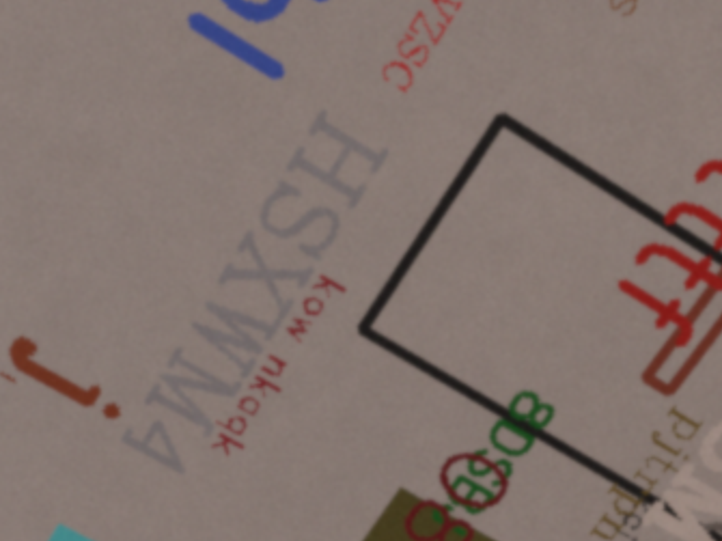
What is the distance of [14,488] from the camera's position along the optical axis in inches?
5.46

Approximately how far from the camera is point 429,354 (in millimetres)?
133

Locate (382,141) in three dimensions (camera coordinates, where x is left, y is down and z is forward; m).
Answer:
(-0.002, -0.012, 0.126)

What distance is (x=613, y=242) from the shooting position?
0.128 m

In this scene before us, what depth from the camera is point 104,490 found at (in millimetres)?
138

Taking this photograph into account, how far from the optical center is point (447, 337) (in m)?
0.132

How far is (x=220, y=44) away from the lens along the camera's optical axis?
0.124 m

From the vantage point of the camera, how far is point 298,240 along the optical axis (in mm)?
129

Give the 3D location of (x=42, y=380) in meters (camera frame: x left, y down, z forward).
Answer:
(0.032, 0.011, 0.135)

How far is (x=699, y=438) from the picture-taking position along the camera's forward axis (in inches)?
5.29

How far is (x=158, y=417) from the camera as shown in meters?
0.136
